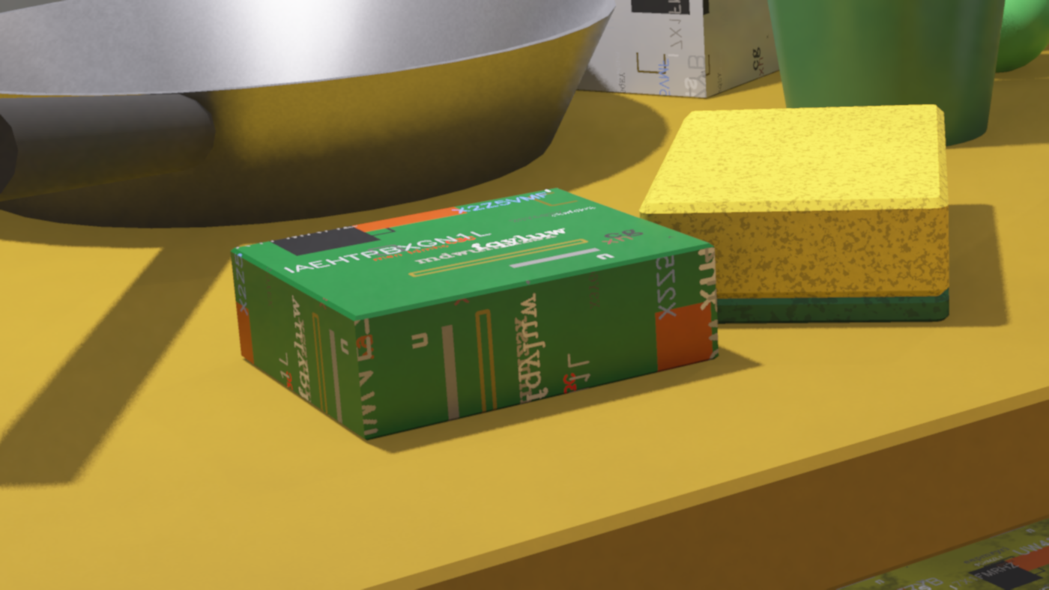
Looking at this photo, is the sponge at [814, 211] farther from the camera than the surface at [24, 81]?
no
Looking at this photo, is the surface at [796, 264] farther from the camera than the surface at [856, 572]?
yes
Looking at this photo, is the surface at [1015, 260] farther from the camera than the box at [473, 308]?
yes
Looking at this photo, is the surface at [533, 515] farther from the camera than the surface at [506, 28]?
no
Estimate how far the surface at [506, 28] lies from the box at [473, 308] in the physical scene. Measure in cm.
35
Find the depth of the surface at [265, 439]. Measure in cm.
45
